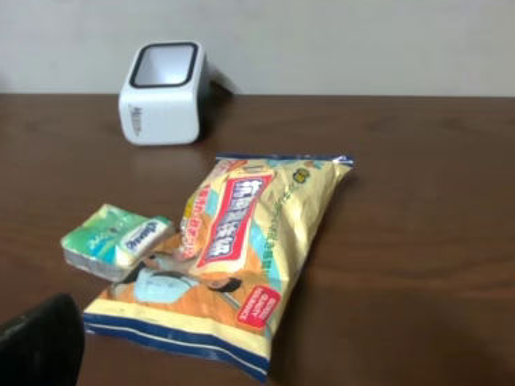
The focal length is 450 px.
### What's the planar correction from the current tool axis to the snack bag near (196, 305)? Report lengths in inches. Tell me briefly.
Move 2.4 in to the left and 4.2 in down.

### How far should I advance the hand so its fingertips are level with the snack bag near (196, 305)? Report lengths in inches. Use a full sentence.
The forward distance from the fingertips along the gripper's pointing direction to the snack bag near (196, 305) is 4.9 in.

